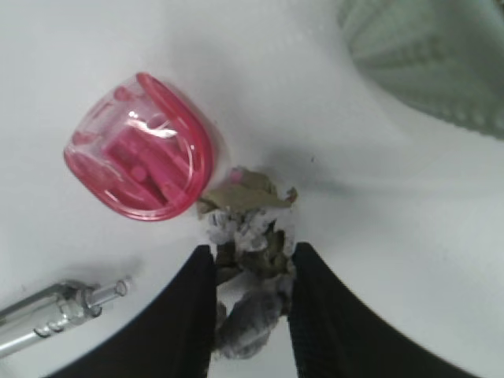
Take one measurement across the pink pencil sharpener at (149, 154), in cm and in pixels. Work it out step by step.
Actual size ≈ 4.1 cm
Opposite edges: (91, 108), (199, 195)
Apparent size = √((199 - 91)² + (195 - 108)²) = 139 px
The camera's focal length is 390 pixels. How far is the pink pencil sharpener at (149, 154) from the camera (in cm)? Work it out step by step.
Depth = focal length × actual size / apparent size = 390 × 4.1 / 139 = 11.5 cm
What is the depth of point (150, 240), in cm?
13.3
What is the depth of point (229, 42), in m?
0.122
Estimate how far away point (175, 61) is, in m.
0.124
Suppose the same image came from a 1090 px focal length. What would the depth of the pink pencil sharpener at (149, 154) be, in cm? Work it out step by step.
Depth = focal length × actual size / apparent size = 1090 × 4.1 / 139 = 32.2 cm
